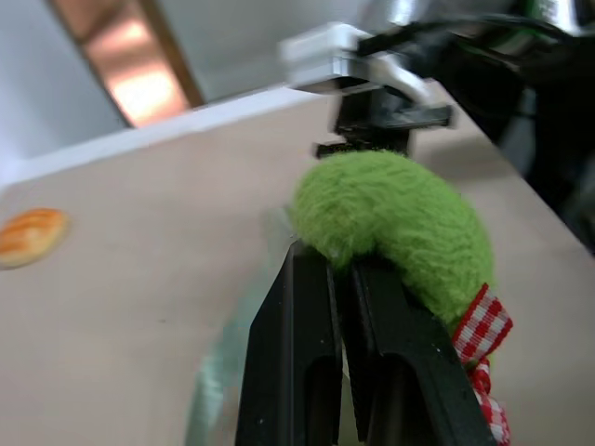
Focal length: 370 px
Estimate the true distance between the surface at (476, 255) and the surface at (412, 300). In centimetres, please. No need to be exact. Straight line: 2 centimetres.
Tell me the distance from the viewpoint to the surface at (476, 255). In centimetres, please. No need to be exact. Somewhere near 8 centimetres.
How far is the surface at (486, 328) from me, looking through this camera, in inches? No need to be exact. Depth: 3 inches.
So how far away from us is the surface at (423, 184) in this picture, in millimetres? Depth: 80 millimetres.
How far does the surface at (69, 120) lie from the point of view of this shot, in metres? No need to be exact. The depth is 0.87 metres.
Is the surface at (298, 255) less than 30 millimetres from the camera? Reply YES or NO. NO
